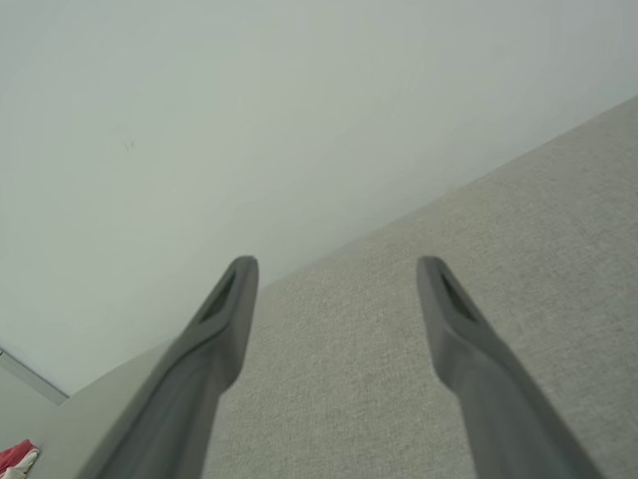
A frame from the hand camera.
Checking: how far is the spot at (626,95) from my camera right now? No need to be exact.
Roughly 54 cm.
Figure out whether the spot at (68,458) or the spot at (81,419) is nearer the camera.
The spot at (68,458).
Need the farther of the spot at (393,191) and the spot at (281,337) from the camera.
The spot at (393,191).
